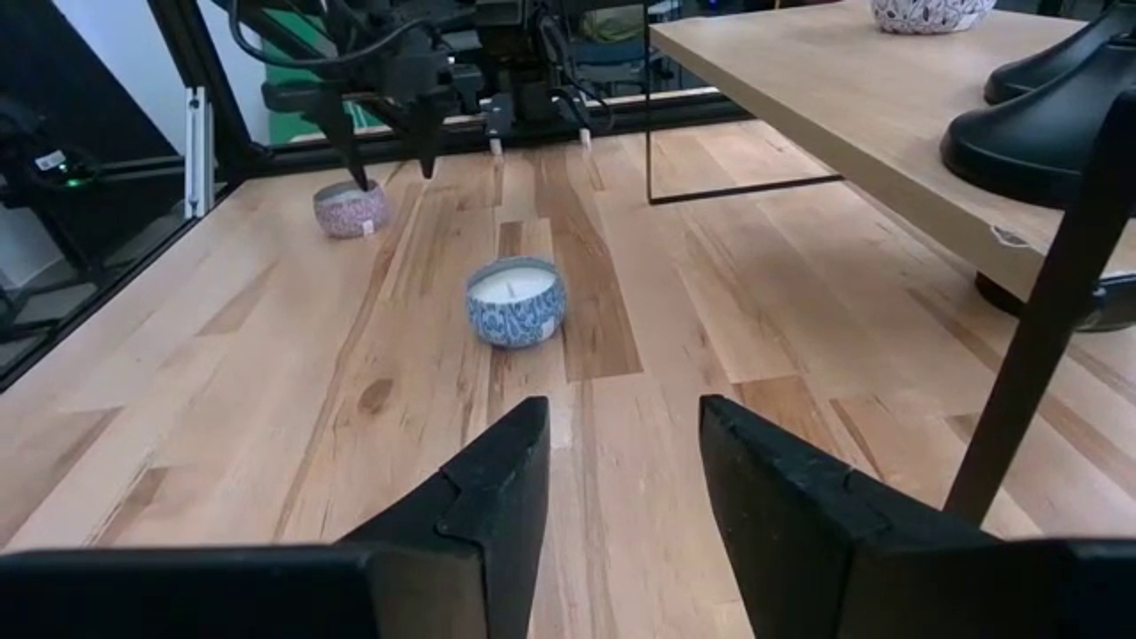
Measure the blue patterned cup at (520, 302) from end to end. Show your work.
Physical size ≈ 5.9 cm
Edges: (467, 302), (565, 302)
Apparent size = 565 − 467 = 98 px
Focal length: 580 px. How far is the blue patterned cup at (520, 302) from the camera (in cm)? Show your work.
Distance = focal length × physical size ÷ apparent size = 580 × 5.9 ÷ 98 = 34.9 cm
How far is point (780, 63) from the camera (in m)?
0.291
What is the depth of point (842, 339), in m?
0.337
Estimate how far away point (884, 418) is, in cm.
28.3
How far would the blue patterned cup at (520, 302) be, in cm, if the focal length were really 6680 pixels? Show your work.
Distance = focal length × physical size ÷ apparent size = 6680 × 5.9 ÷ 98 = 402.2 cm
